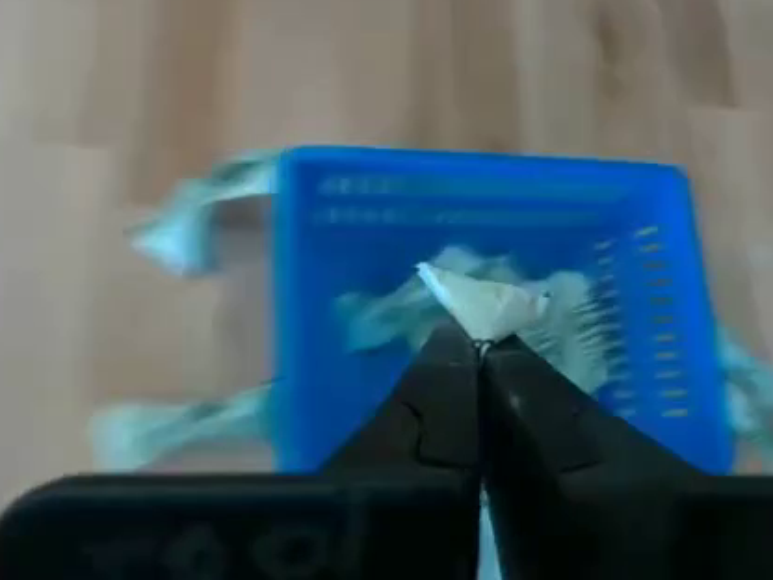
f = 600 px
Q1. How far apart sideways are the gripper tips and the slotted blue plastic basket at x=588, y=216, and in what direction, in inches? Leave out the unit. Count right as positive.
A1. +2.2

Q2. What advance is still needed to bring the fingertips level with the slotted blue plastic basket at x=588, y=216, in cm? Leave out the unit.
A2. 14.3

